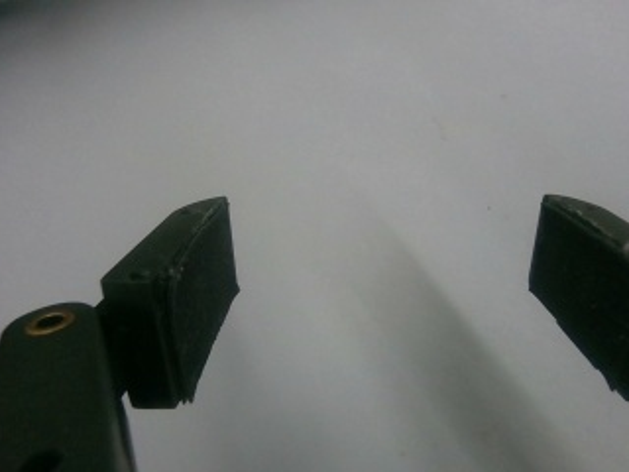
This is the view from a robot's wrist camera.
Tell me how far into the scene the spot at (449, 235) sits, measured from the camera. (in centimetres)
15.9 cm.
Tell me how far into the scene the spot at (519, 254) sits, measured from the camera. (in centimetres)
14.8 cm.
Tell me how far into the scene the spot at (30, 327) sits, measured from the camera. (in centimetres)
7.2 cm.
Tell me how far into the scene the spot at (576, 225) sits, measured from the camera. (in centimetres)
8.0 cm.
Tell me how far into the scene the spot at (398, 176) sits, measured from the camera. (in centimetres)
17.8 cm.
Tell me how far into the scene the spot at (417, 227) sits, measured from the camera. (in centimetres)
16.4 cm.
